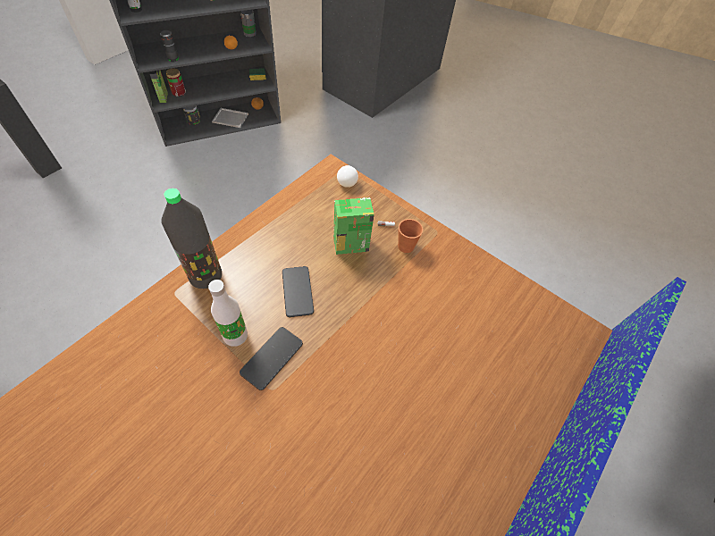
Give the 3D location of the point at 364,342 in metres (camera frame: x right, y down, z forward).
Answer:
(0.017, 0.187, 1.078)

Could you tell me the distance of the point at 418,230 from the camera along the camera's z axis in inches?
47.73

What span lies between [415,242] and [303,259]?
31.6 centimetres

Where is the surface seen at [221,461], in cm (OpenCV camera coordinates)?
(-28.6, 40.7, 90.5)

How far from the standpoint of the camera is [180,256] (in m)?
1.025

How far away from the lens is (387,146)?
2.604m

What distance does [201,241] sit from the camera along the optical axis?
0.998 m

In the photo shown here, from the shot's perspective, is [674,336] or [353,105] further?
[353,105]

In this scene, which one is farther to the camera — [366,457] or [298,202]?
[298,202]

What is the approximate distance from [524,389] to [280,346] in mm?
598

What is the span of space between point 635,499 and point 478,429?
1080mm

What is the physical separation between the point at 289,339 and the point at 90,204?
173.0 centimetres

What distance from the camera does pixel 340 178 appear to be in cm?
133.2

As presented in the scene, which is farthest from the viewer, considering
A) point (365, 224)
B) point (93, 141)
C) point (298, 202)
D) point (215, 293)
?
point (93, 141)

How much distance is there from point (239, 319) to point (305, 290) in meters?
0.215

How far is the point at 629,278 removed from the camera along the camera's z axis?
215.8 centimetres

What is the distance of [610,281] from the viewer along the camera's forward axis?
7.014 feet

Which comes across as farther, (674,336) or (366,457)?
(674,336)

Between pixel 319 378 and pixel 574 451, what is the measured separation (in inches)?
21.55

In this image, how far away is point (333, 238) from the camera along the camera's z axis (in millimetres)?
1246

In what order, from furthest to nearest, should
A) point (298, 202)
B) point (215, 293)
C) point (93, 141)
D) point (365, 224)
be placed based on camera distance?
point (93, 141) > point (298, 202) > point (365, 224) > point (215, 293)

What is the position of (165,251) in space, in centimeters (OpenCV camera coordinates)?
(-92.1, -7.9, 207.0)

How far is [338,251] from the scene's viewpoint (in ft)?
3.981
